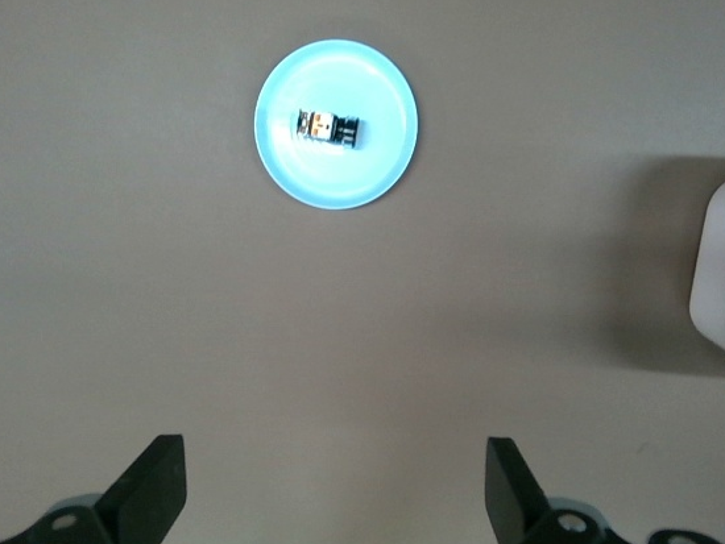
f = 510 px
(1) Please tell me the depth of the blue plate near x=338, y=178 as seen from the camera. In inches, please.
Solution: approx. 23.5 inches
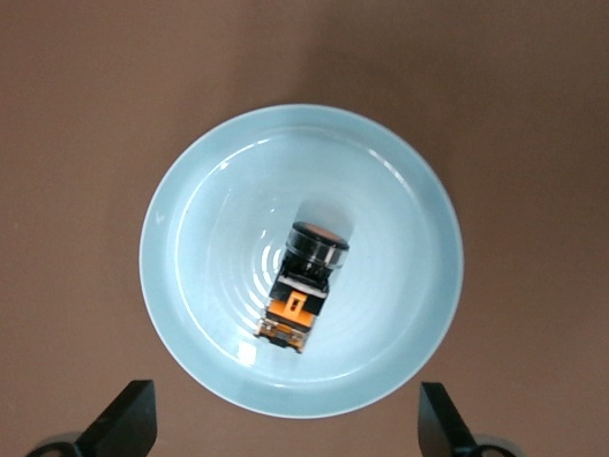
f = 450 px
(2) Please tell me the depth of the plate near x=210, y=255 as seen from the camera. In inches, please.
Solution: approx. 10.6 inches
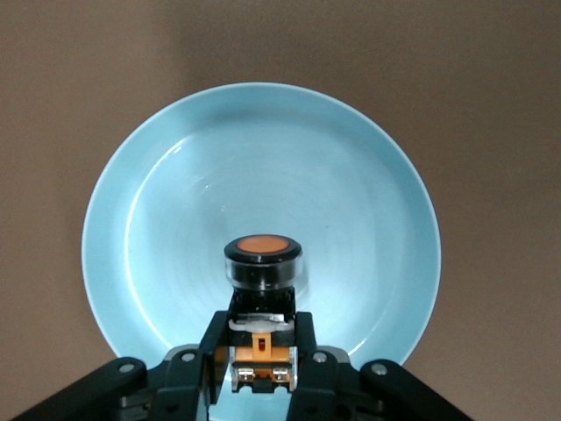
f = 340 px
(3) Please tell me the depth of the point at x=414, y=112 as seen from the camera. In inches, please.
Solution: approx. 7.1 inches
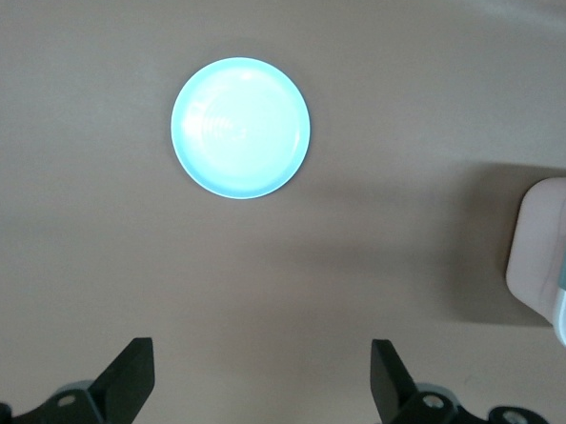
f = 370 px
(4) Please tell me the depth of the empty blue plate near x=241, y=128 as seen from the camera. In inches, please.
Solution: approx. 20.0 inches
